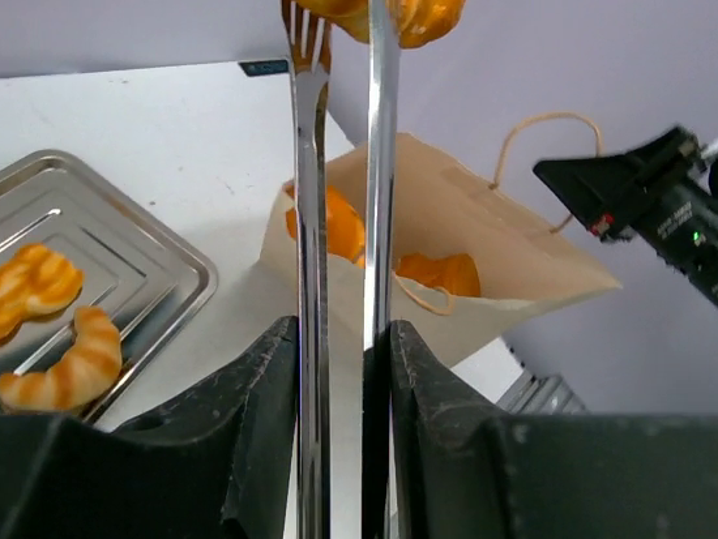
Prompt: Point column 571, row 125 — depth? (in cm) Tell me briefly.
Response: Somewhere near 72.2 cm.

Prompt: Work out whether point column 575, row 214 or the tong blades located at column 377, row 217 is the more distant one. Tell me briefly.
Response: Point column 575, row 214, I'd say.

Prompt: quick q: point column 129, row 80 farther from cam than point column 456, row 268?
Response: yes

